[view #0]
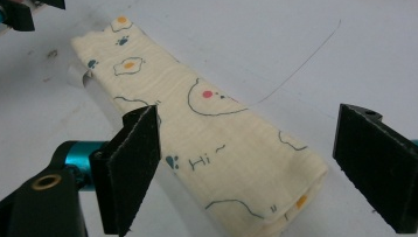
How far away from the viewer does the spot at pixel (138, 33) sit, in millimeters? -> 287
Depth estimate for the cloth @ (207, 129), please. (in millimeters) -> 181
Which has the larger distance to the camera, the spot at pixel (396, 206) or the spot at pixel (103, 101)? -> spot at pixel (103, 101)
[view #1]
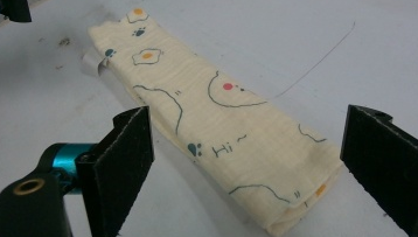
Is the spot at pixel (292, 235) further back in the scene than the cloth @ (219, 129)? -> nope
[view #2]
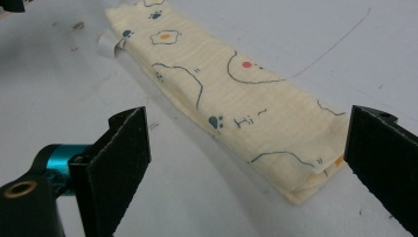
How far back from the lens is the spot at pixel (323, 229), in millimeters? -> 146
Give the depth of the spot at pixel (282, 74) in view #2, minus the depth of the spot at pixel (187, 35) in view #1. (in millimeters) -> -74
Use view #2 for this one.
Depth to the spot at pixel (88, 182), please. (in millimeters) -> 66
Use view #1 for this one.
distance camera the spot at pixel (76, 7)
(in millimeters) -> 414
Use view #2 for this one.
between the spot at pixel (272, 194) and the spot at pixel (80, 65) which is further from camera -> spot at pixel (80, 65)
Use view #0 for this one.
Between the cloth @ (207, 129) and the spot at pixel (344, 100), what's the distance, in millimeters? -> 103
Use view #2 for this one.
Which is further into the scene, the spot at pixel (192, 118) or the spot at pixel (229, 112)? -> spot at pixel (192, 118)
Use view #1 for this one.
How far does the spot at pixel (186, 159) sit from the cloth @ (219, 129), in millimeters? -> 39
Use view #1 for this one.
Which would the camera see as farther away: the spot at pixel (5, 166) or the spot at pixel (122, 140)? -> spot at pixel (5, 166)
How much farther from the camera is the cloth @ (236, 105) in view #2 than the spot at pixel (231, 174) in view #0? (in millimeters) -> 32
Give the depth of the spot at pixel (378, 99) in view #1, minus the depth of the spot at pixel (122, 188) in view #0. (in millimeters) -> 111
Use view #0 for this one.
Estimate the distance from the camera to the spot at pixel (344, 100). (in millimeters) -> 181
